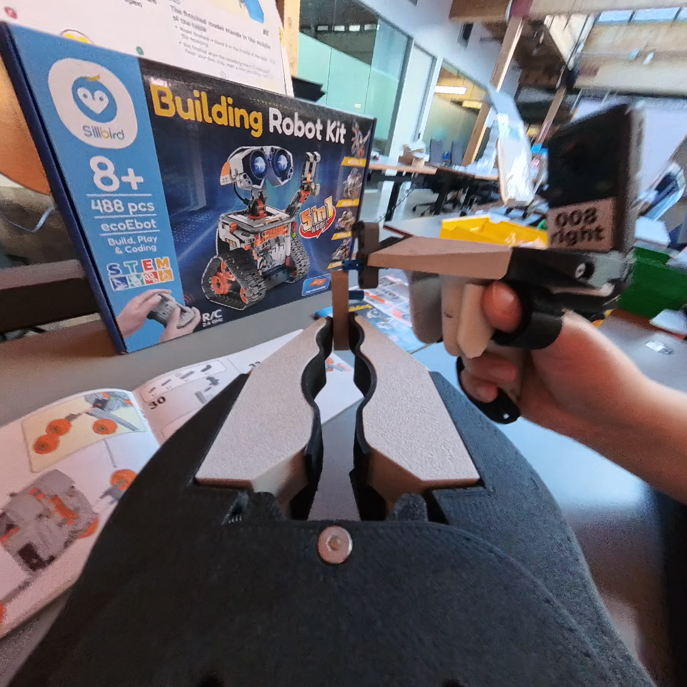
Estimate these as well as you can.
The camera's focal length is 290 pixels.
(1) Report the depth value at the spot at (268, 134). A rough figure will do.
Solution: 27 cm
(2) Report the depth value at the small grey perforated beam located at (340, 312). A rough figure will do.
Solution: 14 cm
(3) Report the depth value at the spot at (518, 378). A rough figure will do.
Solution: 19 cm
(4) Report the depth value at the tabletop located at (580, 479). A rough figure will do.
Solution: 25 cm
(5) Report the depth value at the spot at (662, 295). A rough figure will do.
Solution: 56 cm
